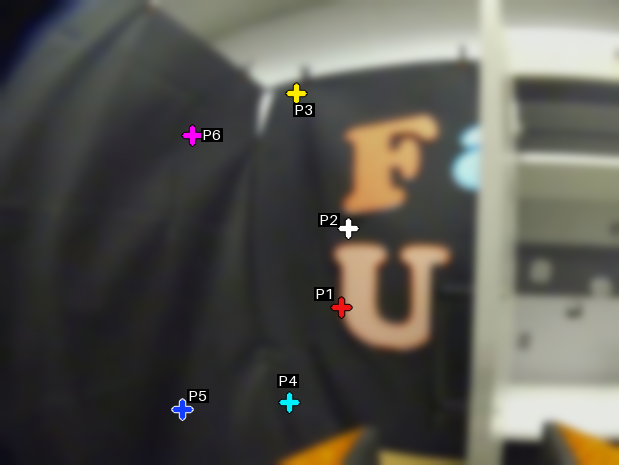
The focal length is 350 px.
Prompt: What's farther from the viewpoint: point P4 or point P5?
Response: point P4

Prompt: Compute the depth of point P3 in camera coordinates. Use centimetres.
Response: 112.4 centimetres

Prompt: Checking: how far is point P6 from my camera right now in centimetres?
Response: 92.4 centimetres

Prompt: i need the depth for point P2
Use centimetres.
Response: 98.3 centimetres

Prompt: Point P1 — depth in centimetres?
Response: 97.0 centimetres

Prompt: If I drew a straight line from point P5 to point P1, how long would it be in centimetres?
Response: 56.8 centimetres

